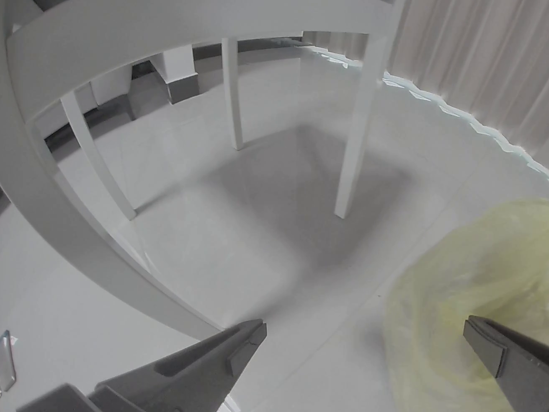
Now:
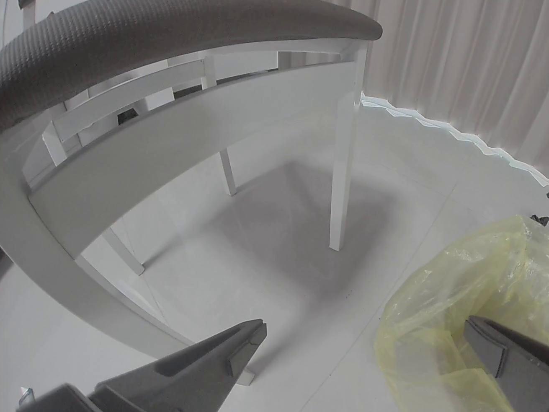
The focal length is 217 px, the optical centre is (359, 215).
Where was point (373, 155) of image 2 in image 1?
[391, 131]
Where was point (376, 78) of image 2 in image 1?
[403, 57]
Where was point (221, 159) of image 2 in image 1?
[232, 113]
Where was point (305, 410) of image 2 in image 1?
[284, 386]
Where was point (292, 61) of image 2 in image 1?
[317, 35]
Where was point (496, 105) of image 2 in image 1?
[521, 103]
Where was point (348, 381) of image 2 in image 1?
[336, 359]
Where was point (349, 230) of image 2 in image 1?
[357, 200]
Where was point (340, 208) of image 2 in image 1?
[353, 170]
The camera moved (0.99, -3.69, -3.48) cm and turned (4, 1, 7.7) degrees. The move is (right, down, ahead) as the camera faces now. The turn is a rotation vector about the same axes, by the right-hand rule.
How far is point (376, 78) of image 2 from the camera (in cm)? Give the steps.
Match in image 1: (403, 57)
Lens distortion: too large to triangulate
Depth by eye ≈ 132.1 cm
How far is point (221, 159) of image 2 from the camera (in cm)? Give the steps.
Match in image 1: (232, 113)
Lens distortion: too large to triangulate
Depth by eye ≈ 50.7 cm
